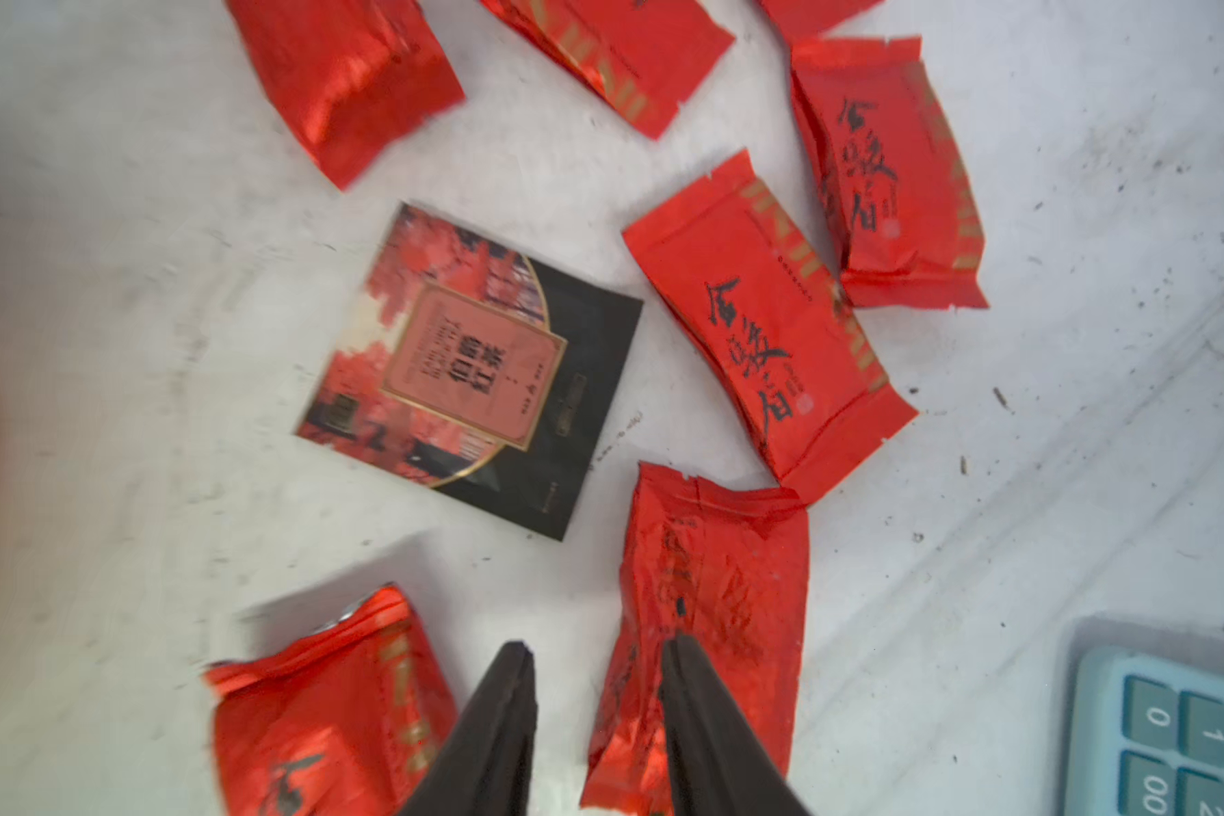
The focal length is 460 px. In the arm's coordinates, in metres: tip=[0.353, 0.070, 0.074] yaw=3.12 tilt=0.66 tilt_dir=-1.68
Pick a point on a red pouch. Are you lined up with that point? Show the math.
Red pouch: at (880, 143)
Where the gripper would land, going straight down: (587, 603)
Offset right in the image ≈ 0.101 m
Offset up in the image ≈ 0.147 m
Image right, in the arm's axes = (cos(yaw), sin(yaw)) = (cos(3.12), sin(3.12)) = (-1.000, 0.022)
Image up, in the arm's axes = (-sin(yaw), cos(yaw)) = (-0.022, -1.000)
Move = offset right × image right + offset up × image up = 0.101 × (-1.000, 0.022) + 0.147 × (-0.022, -1.000) = (-0.104, -0.145) m
Target = tip + move = (0.353, 0.070) + (-0.104, -0.145) = (0.249, -0.075) m
Length of the move = √((-0.104)² + (-0.145)²) = 0.178 m
Lined up (within 0.02 m)? 0.178 ≥ 0.02, so no
